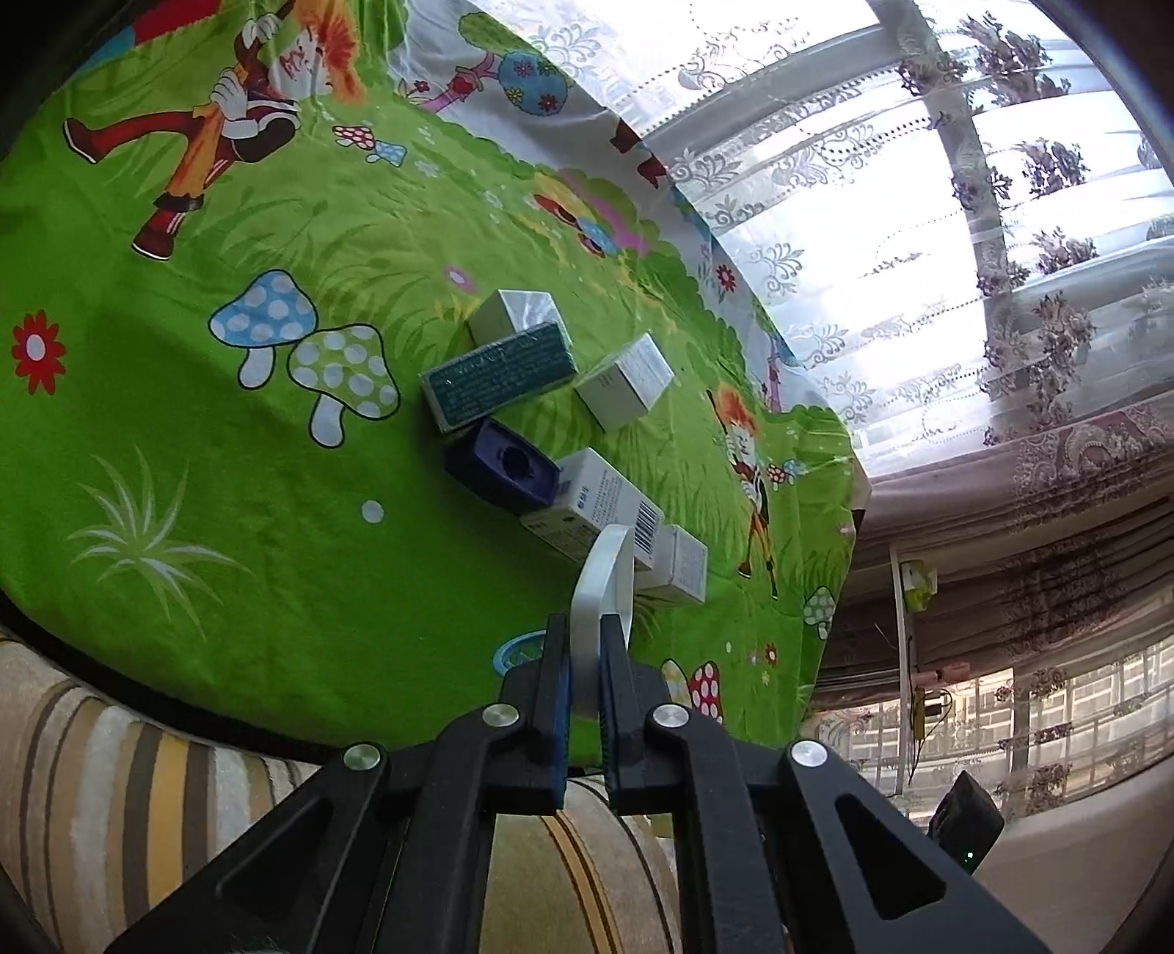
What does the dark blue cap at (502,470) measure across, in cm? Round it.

4 centimetres.

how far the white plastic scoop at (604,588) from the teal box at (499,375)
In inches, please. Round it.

5 inches.

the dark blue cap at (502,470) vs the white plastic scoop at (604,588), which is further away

The dark blue cap.

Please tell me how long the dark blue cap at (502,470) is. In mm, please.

56 millimetres.

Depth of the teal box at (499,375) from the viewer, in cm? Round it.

20 centimetres.

